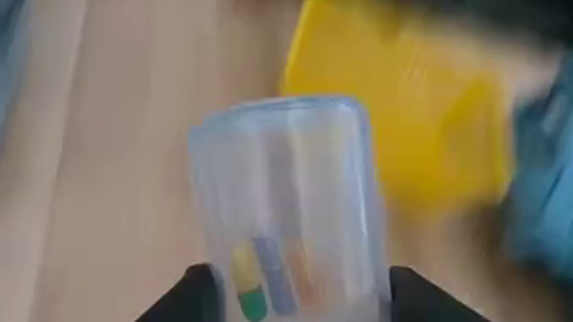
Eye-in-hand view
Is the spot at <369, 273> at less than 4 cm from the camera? No
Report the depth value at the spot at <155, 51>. 37 cm
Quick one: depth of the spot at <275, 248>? 9 cm
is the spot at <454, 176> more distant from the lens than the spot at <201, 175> Yes
